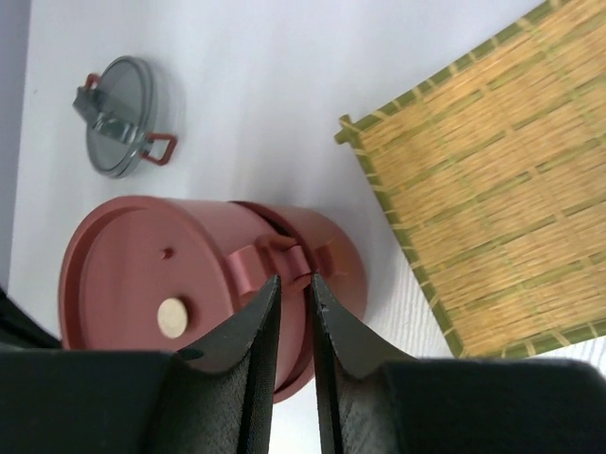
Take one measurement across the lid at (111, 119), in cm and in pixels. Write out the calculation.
Real span: about 7.6 cm
Edges: (87, 127), (155, 107)
Apparent span = sqrt((155 - 87)^2 + (127 - 107)^2) = 71 px
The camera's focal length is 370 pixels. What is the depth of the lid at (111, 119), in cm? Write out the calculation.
Depth = focal length * real span / apparent span = 370 * 7.6 / 71 = 39.6 cm
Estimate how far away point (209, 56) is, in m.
0.397
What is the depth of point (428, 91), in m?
0.281
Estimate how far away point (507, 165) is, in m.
0.263
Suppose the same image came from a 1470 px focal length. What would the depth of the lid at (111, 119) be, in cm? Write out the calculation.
Depth = focal length * real span / apparent span = 1470 * 7.6 / 71 = 157.4 cm
